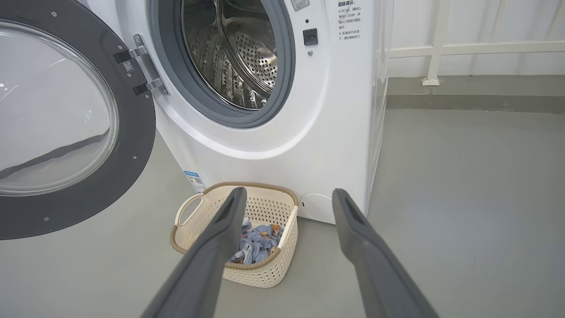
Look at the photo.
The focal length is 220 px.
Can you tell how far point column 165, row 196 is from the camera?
81.2 centimetres

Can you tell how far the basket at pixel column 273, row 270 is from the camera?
40.4 centimetres

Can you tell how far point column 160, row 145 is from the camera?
118.3 centimetres

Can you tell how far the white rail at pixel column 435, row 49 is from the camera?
87.1 centimetres

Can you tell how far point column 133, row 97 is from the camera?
46.7 centimetres

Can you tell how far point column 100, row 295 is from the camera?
52.8 centimetres

